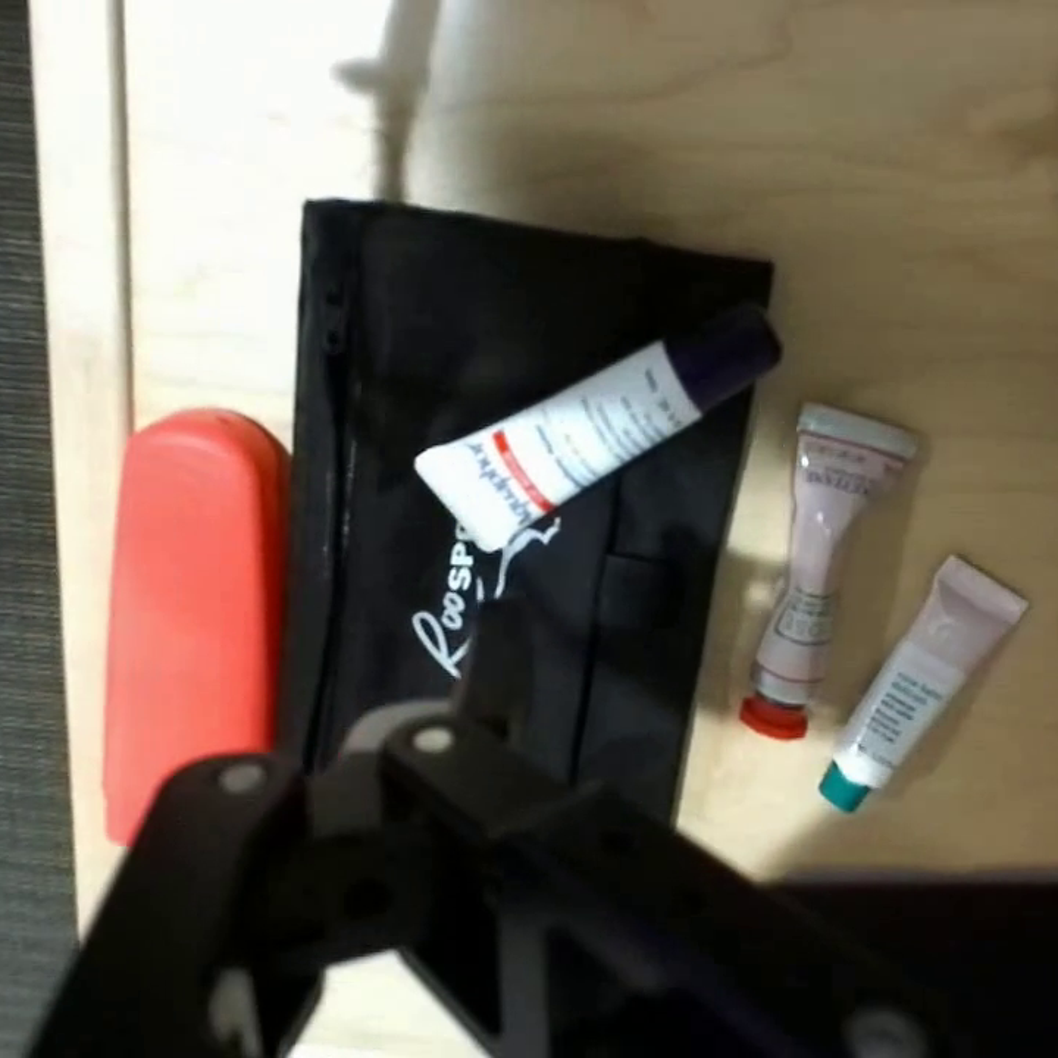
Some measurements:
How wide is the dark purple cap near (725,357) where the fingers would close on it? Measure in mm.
21 millimetres

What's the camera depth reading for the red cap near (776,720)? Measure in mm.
260 millimetres

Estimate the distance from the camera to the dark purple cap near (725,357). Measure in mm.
224 millimetres

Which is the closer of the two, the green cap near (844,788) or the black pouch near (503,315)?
the black pouch

